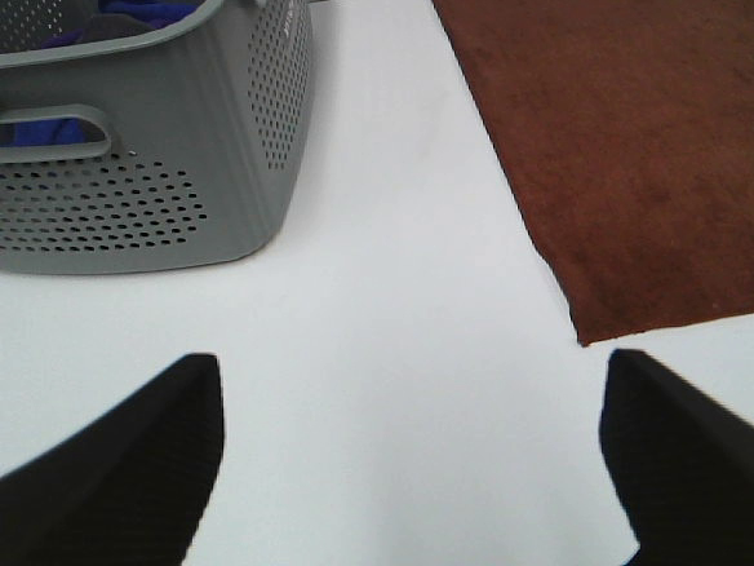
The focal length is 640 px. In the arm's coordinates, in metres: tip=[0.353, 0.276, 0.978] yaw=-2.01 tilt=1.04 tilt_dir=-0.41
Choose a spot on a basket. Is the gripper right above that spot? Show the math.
Basket: at (196, 104)
Going straight down, the gripper lands: below the image
Error right in the image ≈ -0.122 m
Error up in the image ≈ 0.224 m
Image right, in the arm's axes = (cos(yaw), sin(yaw)) = (cos(-2.01), sin(-2.01)) = (-0.425, -0.905)
Image up, in the arm's axes = (-sin(yaw), cos(yaw)) = (0.905, -0.425)
Move = error right × image right + error up × image up = -0.122 × (-0.425, -0.905) + 0.224 × (0.905, -0.425) = (0.255, 0.015) m
Goal = tip + move = (0.353, 0.276) + (0.255, 0.015) = (0.608, 0.291) m
Distance to move = √(0.255² + 0.015²) = 0.255 m
Lined up (within 0.02 m)? 0.255 ≥ 0.02, so no
